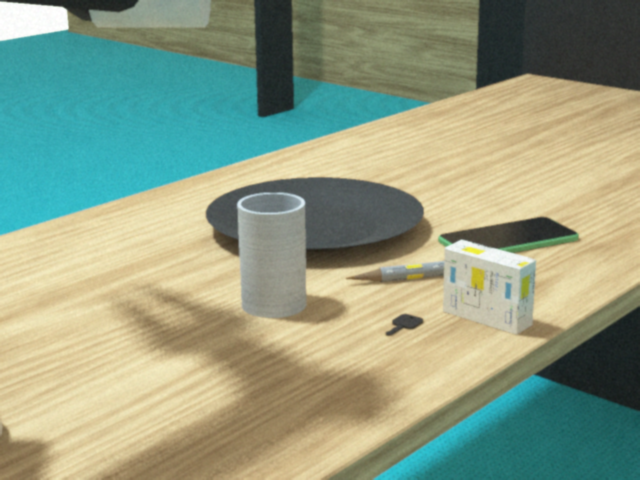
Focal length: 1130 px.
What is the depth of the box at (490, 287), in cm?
110.5
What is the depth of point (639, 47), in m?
1.984
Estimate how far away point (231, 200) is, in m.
1.400
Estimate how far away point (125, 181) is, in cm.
361.2
